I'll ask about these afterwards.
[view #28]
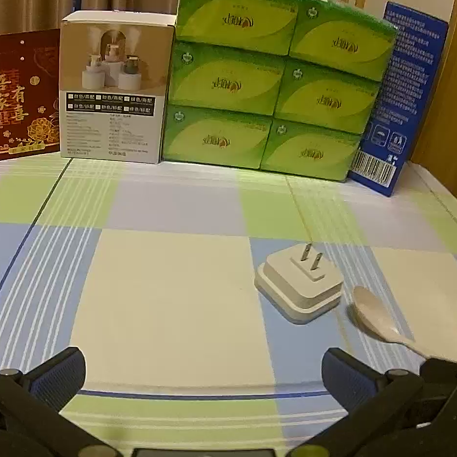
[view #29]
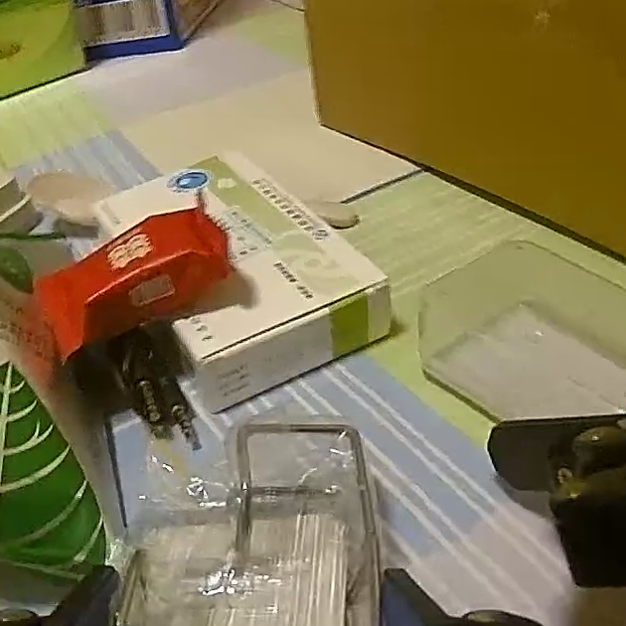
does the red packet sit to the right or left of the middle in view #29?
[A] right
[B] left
[B] left
